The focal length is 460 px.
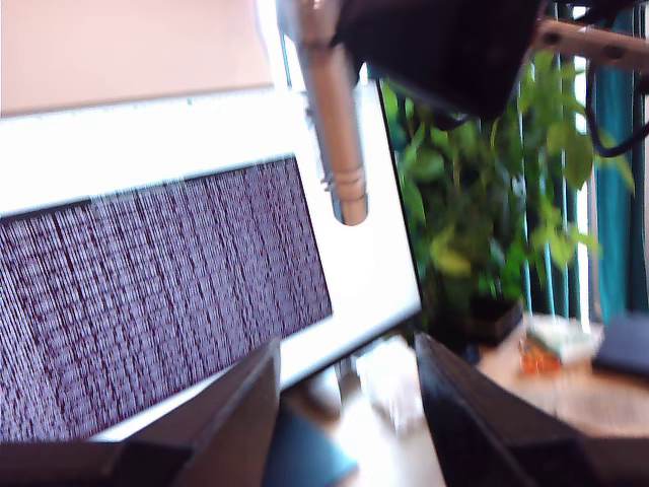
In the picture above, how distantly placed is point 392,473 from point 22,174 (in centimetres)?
47.4

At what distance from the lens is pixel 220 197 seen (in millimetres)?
462

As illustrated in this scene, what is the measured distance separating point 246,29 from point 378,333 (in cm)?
39.2

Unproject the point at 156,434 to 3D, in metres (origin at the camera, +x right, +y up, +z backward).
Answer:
(-0.032, -0.032, -0.081)

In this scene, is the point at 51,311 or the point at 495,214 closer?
the point at 51,311

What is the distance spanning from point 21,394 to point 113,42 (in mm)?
310

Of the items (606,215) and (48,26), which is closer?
(48,26)

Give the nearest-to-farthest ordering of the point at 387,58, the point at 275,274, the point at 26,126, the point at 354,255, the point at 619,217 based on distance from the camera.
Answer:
the point at 387,58 < the point at 26,126 < the point at 275,274 < the point at 354,255 < the point at 619,217

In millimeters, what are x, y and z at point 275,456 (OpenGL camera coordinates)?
(-77, -258, -583)

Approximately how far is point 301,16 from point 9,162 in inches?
12.97

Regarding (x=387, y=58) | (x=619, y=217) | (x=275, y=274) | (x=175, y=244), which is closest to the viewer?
(x=387, y=58)

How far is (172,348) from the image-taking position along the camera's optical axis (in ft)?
1.44

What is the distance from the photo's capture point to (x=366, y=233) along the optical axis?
584 mm

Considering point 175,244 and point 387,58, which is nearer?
point 387,58

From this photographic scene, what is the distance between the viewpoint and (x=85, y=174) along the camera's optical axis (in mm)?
388

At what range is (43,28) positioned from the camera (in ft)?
1.25

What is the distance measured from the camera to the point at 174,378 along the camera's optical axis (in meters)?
0.44

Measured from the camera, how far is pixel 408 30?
0.15 meters

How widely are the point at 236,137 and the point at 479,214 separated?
399 mm

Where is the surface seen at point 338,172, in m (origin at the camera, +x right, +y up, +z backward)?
(0.001, 0.030, -0.172)

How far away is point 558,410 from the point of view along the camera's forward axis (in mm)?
576

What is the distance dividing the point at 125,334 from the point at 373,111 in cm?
39.2

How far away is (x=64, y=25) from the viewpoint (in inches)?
15.37
